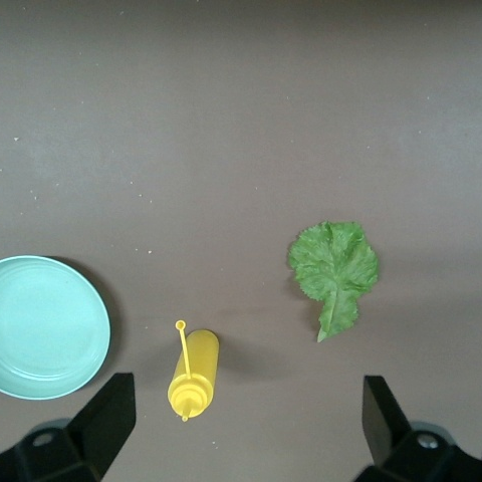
(1) Which way would a fan aimed from the green lettuce leaf at the yellow squeeze bottle near x=190, y=394 push the air, right or left as seen by the camera?
Solution: Left
(2) If the green lettuce leaf were knocked straight sideways toward the closer of the photo's left and right edges, which edge would it head for, right or left?
Solution: Right
(3) If you read the image row by row starting at the bottom edge, which of the green lettuce leaf or the yellow squeeze bottle near x=190, y=394 comes up first?
Solution: The yellow squeeze bottle
